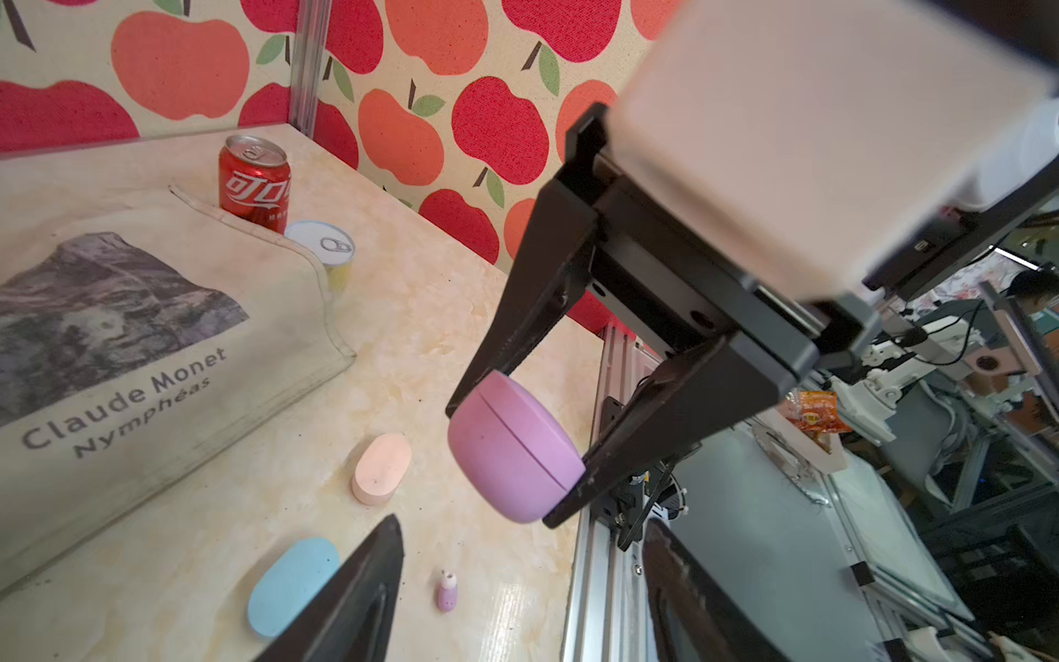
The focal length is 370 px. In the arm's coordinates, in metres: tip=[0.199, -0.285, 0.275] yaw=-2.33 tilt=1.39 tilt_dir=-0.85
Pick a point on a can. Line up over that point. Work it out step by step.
Can: pixel (255, 169)
Going straight down, the gripper lands at: (523, 533)
Error right in the image ≈ -0.238 m
Error up in the image ≈ 0.352 m
Image right, in the arm's axes = (cos(yaw), sin(yaw)) = (cos(-2.33), sin(-2.33)) = (-0.688, -0.725)
Image up, in the arm's axes = (-sin(yaw), cos(yaw)) = (0.725, -0.688)
Move = error right * image right + error up * image up = -0.238 * (-0.688, -0.725) + 0.352 * (0.725, -0.688) = (0.419, -0.070) m
New position = tip + move = (0.199, -0.285) + (0.419, -0.070) = (0.618, -0.355) m
Distance to move = sqrt(0.419^2 + (-0.070)^2) = 0.425 m
Lined up before the move (within 0.02 m)? 0.425 >= 0.02, so no
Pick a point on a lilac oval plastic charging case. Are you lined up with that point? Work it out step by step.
Lilac oval plastic charging case: pixel (516, 456)
Going straight down, the gripper lands at: (523, 533)
Error right in the image ≈ -0.007 m
Error up in the image ≈ 0.014 m
Image right, in the arm's axes = (cos(yaw), sin(yaw)) = (cos(-2.33), sin(-2.33)) = (-0.688, -0.725)
Image up, in the arm's axes = (-sin(yaw), cos(yaw)) = (0.725, -0.688)
Move = error right * image right + error up * image up = -0.007 * (-0.688, -0.725) + 0.014 * (0.725, -0.688) = (0.015, -0.005) m
New position = tip + move = (0.199, -0.285) + (0.015, -0.005) = (0.214, -0.290) m
Distance to move = sqrt(0.015^2 + (-0.005)^2) = 0.016 m
Lined up (within 0.02 m)? 0.016 < 0.02, so yes
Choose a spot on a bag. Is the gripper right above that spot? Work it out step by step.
Bag: pixel (167, 332)
Going straight down, the gripper lands at: (523, 533)
Error right in the image ≈ -0.199 m
Error up in the image ≈ 0.166 m
Image right, in the arm's axes = (cos(yaw), sin(yaw)) = (cos(-2.33), sin(-2.33)) = (-0.688, -0.725)
Image up, in the arm's axes = (-sin(yaw), cos(yaw)) = (0.725, -0.688)
Move = error right * image right + error up * image up = -0.199 * (-0.688, -0.725) + 0.166 * (0.725, -0.688) = (0.257, 0.030) m
New position = tip + move = (0.199, -0.285) + (0.257, 0.030) = (0.456, -0.255) m
Distance to move = sqrt(0.257^2 + 0.030^2) = 0.259 m
Lined up (within 0.02 m)? 0.259 >= 0.02, so no
